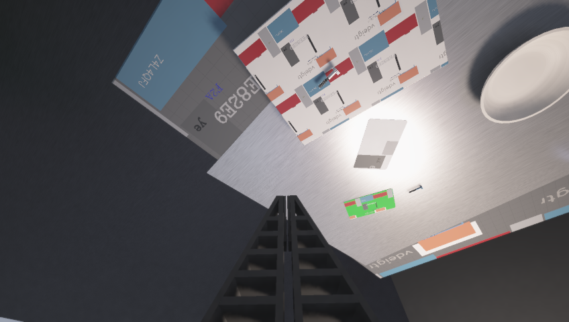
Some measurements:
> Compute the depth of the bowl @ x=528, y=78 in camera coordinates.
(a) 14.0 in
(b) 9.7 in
b
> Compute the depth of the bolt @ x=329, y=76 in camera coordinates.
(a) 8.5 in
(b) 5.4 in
a
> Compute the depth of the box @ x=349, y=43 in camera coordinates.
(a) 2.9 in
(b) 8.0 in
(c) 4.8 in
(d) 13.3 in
b
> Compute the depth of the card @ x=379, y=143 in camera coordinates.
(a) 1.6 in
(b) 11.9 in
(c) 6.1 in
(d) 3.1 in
b
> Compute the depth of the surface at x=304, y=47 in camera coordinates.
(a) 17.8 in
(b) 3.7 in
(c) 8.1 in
c
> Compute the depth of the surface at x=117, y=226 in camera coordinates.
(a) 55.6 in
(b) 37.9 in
a
